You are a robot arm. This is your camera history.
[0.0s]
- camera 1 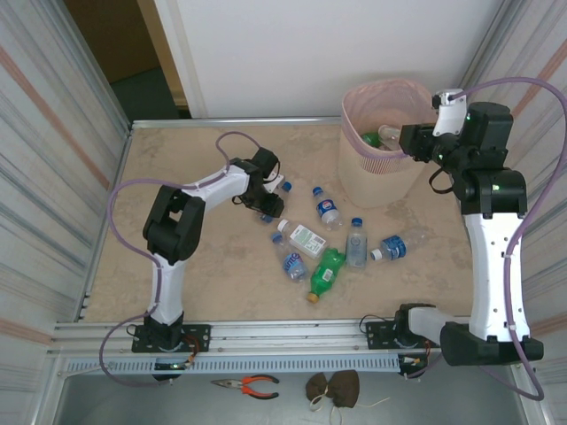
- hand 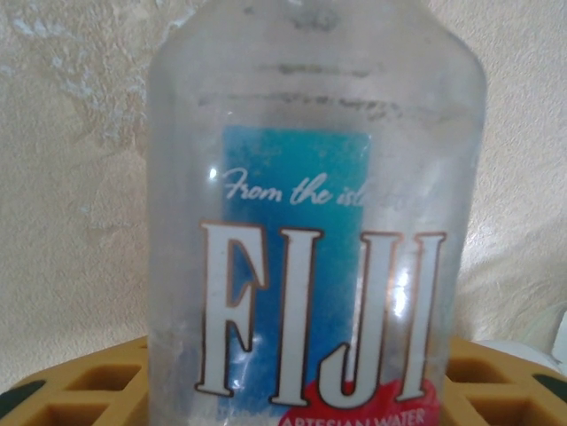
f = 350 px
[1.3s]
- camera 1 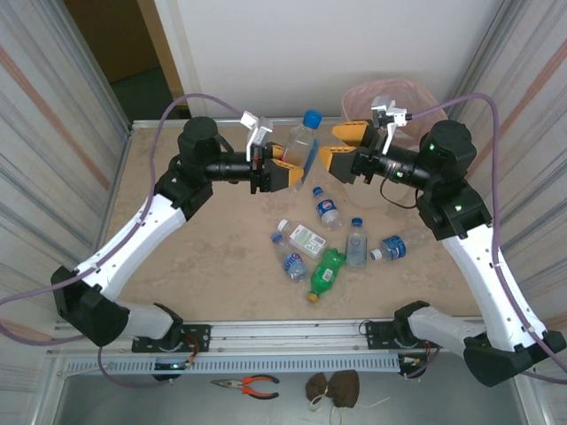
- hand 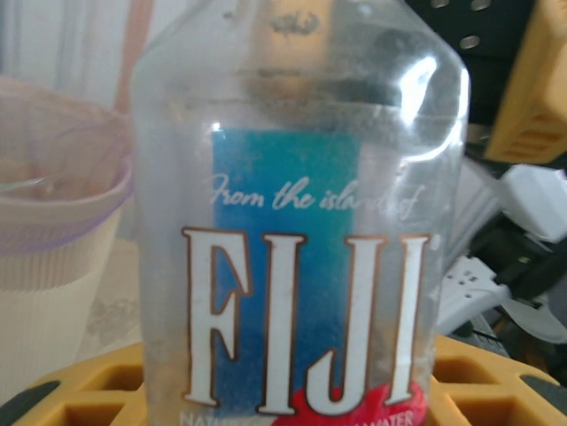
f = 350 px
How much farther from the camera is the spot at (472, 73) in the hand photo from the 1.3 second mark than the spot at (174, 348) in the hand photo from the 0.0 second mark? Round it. 10 cm
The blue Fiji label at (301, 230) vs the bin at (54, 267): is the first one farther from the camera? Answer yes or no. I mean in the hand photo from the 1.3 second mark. no
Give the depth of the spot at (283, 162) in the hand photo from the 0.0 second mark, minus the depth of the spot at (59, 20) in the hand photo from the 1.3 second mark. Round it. -54 cm
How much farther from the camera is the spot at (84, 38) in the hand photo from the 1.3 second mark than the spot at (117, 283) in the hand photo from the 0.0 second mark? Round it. 50 cm
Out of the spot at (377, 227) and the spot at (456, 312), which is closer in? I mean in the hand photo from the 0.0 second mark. the spot at (377, 227)
